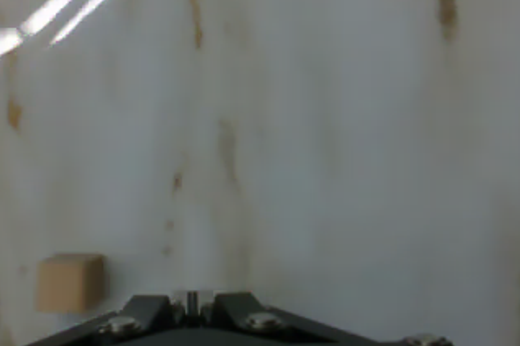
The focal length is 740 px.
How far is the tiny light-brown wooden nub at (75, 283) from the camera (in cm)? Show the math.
Physical size ≈ 2.6 cm
Edge pixels: (38, 283), (105, 283)
Apparent size = 105 - 38 = 67 px
Depth = focal length * physical size / apparent size = 740 * 2.6 / 67 = 28.7 cm
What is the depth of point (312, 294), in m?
0.275
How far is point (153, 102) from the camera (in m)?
0.293
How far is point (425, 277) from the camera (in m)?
0.266
